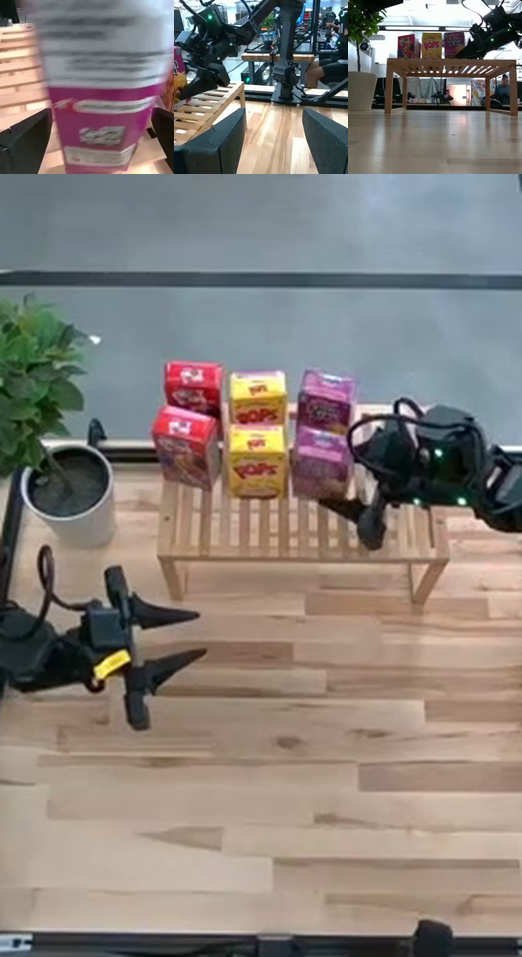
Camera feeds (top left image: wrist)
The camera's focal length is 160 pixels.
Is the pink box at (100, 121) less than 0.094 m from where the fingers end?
Yes

